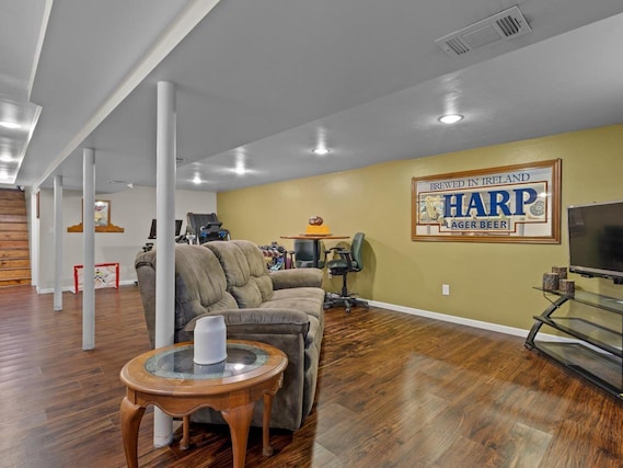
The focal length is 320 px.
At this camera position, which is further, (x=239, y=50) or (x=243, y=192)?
(x=243, y=192)

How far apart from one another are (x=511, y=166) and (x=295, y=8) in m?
3.37

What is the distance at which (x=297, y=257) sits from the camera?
5.61 m

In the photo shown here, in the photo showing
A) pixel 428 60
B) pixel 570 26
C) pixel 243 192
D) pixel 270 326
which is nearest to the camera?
pixel 570 26

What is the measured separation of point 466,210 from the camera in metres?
3.96

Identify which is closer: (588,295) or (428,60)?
(428,60)

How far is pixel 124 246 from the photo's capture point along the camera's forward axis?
7233mm

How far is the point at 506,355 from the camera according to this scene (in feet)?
9.68

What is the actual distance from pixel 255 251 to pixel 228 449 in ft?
6.67

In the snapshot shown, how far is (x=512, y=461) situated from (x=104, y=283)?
7.21 metres

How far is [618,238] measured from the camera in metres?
2.54

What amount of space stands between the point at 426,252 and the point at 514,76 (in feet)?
8.69

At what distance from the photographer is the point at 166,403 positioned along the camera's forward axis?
128 centimetres

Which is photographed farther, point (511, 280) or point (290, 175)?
point (290, 175)

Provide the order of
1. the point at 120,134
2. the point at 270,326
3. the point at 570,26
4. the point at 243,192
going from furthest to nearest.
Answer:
1. the point at 243,192
2. the point at 120,134
3. the point at 270,326
4. the point at 570,26

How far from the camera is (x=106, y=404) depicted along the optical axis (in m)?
2.23

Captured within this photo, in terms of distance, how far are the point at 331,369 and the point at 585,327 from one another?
93.5 inches

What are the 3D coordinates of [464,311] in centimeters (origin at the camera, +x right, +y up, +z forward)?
(194, -98, 393)

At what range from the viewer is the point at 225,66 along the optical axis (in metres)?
1.57

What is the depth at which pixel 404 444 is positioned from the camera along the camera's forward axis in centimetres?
176

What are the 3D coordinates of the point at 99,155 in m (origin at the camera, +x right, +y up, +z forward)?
(-2.24, 0.83, 3.45)

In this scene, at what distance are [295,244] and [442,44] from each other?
4.57 metres

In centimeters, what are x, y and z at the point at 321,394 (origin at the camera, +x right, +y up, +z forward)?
(8, -116, 231)
